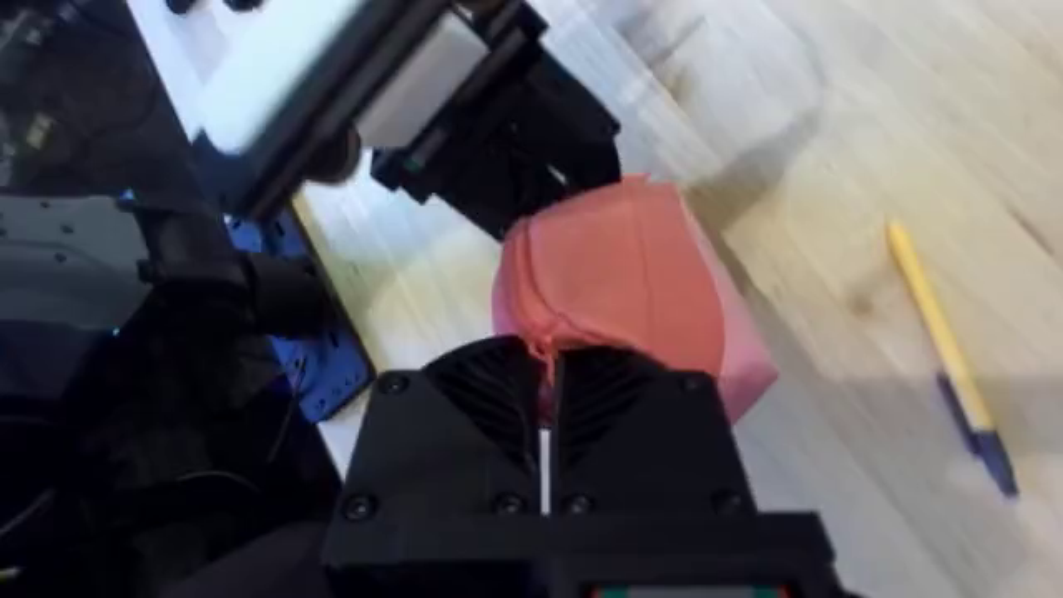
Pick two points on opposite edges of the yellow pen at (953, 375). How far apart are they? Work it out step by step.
Real span ≈ 14.3 cm
Opposite edges: (886, 227), (1007, 495)
Span in pixels = √((1007 − 886)² + (495 − 227)²) = 294 px
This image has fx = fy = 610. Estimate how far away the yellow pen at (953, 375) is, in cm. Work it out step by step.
Depth = focal length × real span / span in pixels = 610 × 14.3 / 294 = 29.7 cm
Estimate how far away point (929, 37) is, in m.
0.332
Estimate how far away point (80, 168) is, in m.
2.011
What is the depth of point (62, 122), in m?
2.087
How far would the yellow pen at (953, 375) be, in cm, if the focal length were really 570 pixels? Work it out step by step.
Depth = focal length × real span / span in pixels = 570 × 14.3 / 294 = 27.7 cm
